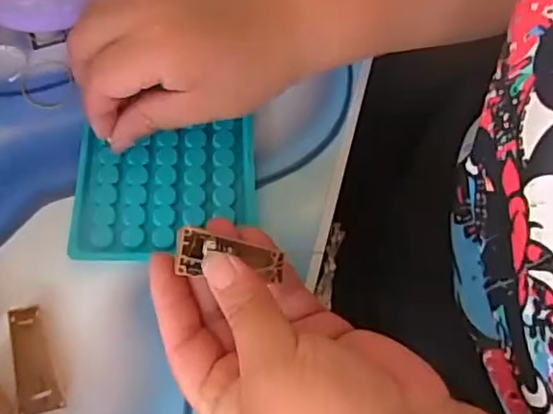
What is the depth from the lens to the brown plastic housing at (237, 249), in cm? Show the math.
Opposite edges: (175, 252), (283, 258)
Real span across the view ≈ 4.9 cm
Span in the image = √((283 − 175)² + (258 − 252)²) = 108 px
Focal length ≈ 590 px
Depth = focal length × real span ÷ span in the image = 590 × 4.9 ÷ 108 = 26.8 cm
